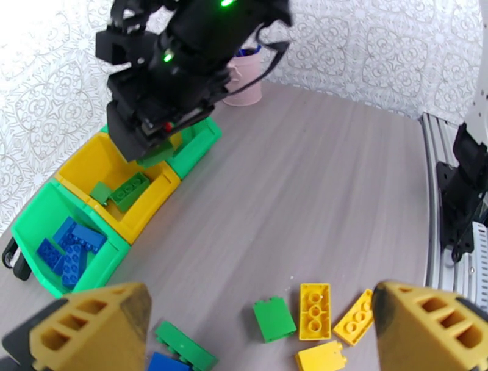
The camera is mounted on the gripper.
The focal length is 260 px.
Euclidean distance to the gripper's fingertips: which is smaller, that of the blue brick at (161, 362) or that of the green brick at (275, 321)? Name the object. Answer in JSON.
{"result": "green brick"}
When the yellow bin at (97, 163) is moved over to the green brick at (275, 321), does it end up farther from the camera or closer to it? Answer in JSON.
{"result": "closer"}
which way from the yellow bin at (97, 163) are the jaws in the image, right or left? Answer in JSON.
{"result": "right"}
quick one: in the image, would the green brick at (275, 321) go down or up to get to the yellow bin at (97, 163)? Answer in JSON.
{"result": "up"}
